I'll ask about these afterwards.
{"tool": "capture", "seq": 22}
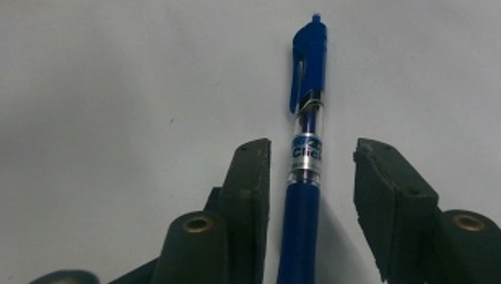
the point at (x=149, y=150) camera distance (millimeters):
152
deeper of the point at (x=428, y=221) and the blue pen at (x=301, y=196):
blue pen at (x=301, y=196)
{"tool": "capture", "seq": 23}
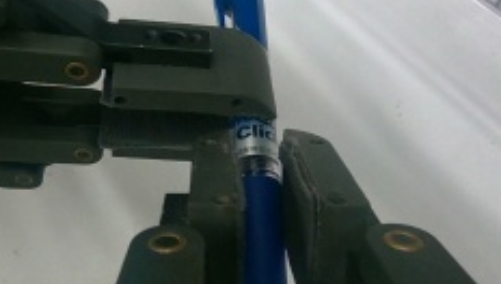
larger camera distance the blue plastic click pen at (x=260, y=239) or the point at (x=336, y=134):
point at (x=336, y=134)
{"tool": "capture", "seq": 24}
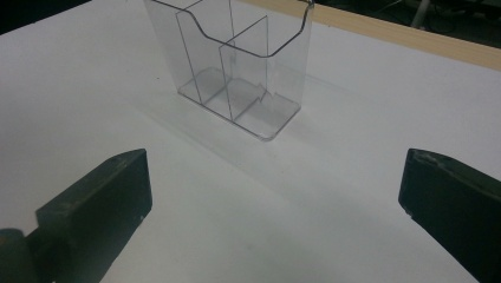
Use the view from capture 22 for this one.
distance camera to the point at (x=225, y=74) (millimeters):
170
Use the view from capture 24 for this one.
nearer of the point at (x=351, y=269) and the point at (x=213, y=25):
point at (x=351, y=269)
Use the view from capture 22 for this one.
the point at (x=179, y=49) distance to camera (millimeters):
185
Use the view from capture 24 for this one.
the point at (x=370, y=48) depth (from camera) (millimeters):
312
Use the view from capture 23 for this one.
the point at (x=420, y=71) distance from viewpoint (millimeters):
201
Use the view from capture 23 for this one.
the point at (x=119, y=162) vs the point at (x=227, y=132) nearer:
point at (x=227, y=132)
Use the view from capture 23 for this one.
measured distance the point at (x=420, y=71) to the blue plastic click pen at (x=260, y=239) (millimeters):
141
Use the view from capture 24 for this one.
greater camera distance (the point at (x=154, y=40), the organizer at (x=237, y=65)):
point at (x=154, y=40)
